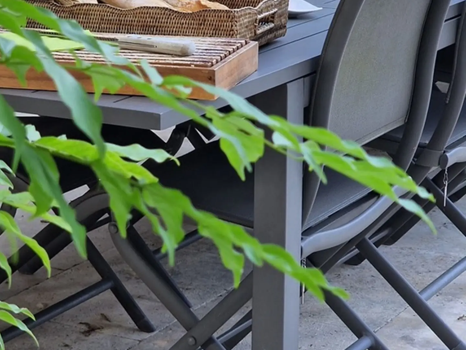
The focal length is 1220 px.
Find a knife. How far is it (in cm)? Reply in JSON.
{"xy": [141, 43], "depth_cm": 147.7}
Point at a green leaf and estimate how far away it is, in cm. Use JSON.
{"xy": [71, 94], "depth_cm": 75.0}
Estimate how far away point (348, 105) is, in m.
1.604
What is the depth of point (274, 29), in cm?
168.0
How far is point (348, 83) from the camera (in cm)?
158.5
